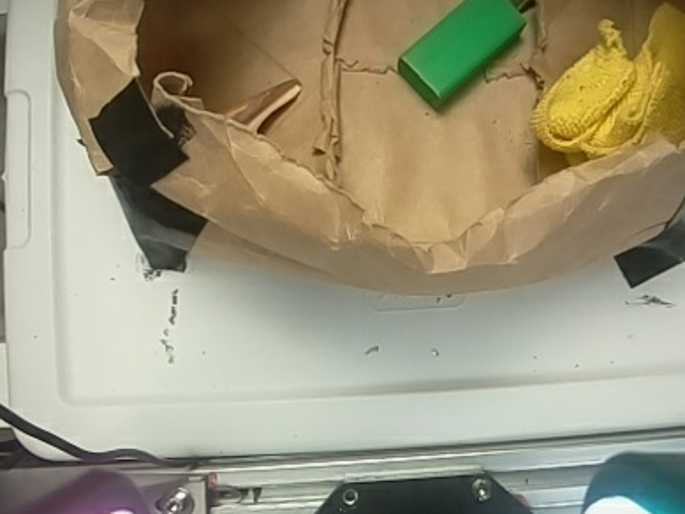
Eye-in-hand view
For a 0.74 in opening, is the green rectangular block at pixel (474,32) narrow enough? -> No
Looking at this picture, how long is the green rectangular block at pixel (474,32)? -> 2.5 in
